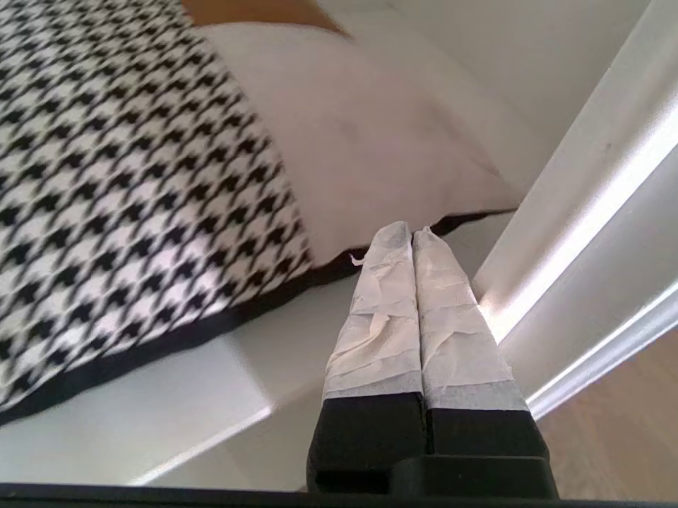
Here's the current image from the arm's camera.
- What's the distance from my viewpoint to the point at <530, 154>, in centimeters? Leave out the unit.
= 57.3
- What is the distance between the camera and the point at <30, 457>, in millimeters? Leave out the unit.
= 304
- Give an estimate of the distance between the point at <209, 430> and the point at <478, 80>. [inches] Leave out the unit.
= 22.7
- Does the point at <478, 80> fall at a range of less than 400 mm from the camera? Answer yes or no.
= No.
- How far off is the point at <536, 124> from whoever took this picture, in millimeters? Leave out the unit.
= 599
